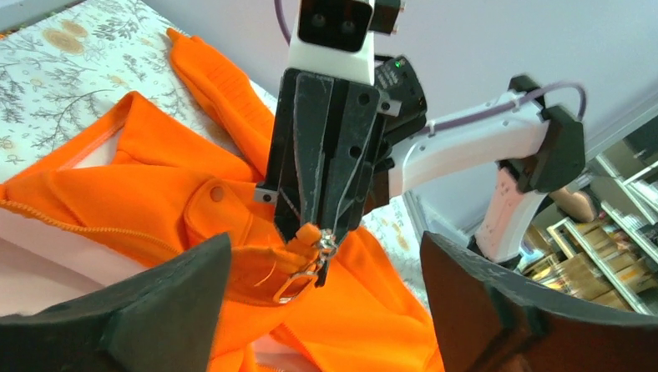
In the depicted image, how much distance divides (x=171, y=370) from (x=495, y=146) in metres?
0.372

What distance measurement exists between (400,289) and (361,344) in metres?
0.163

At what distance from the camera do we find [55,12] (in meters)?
0.456

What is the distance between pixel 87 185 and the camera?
0.897ft

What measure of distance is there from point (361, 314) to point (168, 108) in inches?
14.33

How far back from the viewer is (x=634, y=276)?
131.24 inches

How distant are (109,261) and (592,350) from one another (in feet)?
0.955

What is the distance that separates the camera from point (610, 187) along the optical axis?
1.084 m

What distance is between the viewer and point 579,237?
3654 mm

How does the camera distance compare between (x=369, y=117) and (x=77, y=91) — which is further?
(x=77, y=91)

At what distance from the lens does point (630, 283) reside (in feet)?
10.924

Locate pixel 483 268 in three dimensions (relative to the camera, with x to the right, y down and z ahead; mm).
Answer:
(43, 23, 99)

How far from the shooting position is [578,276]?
3.524 metres

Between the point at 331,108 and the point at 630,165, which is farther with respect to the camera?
the point at 630,165

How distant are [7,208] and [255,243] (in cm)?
21.7

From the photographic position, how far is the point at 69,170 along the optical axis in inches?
10.88

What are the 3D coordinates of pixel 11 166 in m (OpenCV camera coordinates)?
(-0.252, -0.016, 0.284)

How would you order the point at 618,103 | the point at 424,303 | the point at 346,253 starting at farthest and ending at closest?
the point at 618,103
the point at 424,303
the point at 346,253

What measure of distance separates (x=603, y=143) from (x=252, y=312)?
40.01 inches

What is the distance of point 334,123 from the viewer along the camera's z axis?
221mm

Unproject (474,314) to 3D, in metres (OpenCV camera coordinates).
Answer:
(0.038, 0.034, 0.092)

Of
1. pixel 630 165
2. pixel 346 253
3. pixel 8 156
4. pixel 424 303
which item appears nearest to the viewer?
pixel 8 156

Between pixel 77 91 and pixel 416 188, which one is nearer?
pixel 77 91
